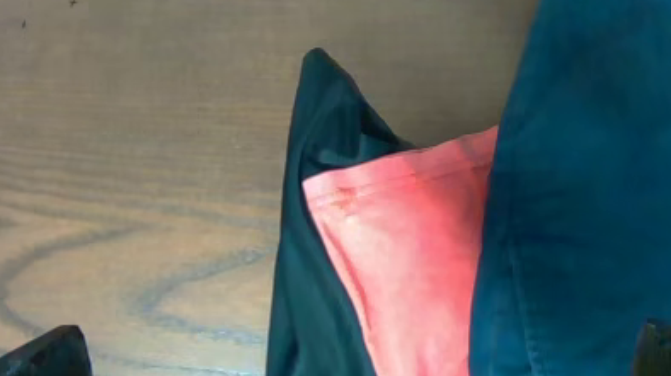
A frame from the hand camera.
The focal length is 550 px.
distance from the navy garment at pixel 668,133 to the red cloth at pixel 395,262 is roughly 15.5 cm
Going straight from point 358,347 to point 564,19 covers 22.0 cm.
Of point 109,218 and point 358,347, nearest the camera position is point 358,347.
Looking through the camera, point 382,298 is about 30.1 cm away.
